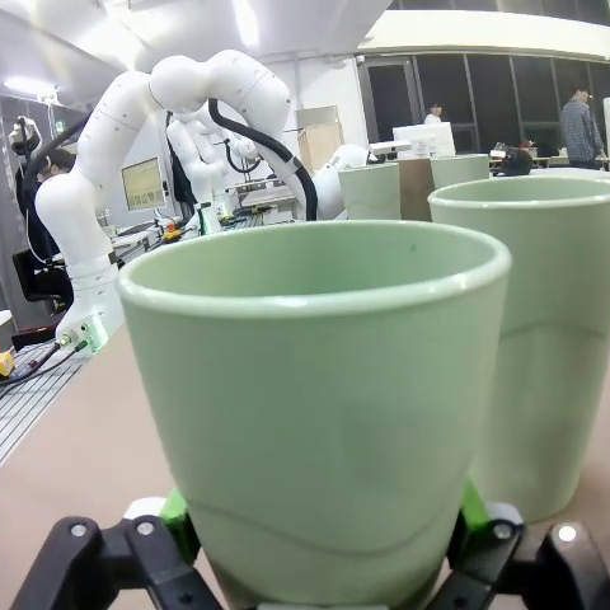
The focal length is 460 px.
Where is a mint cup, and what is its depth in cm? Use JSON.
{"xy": [314, 407], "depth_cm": 6.0}
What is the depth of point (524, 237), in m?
0.14
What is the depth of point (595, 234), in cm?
13.4
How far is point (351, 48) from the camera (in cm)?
511.8
